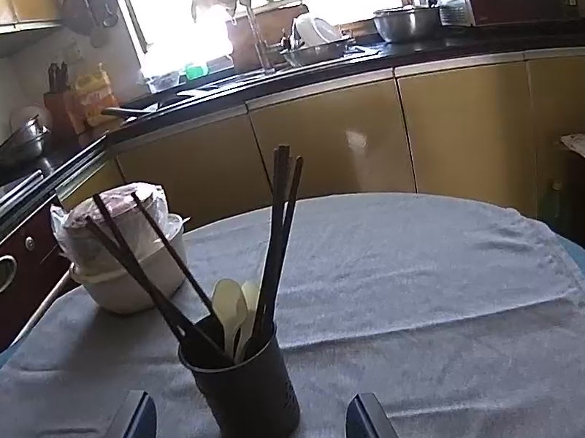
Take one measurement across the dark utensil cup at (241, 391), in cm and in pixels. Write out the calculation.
True size ≈ 6.9 cm
Opposite edges: (207, 402), (289, 377)
Apparent size = sqrt((289 - 207)^2 + (402 - 377)^2) = 86 px
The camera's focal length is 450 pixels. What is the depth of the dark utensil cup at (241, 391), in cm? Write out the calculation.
Distance = focal length * true size / apparent size = 450 * 6.9 / 86 = 36.1 cm
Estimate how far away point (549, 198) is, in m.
1.19
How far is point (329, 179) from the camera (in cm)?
127.0
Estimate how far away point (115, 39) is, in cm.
159.4
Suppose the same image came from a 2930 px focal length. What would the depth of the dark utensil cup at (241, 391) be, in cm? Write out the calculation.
Distance = focal length * true size / apparent size = 2930 * 6.9 / 86 = 235.1 cm
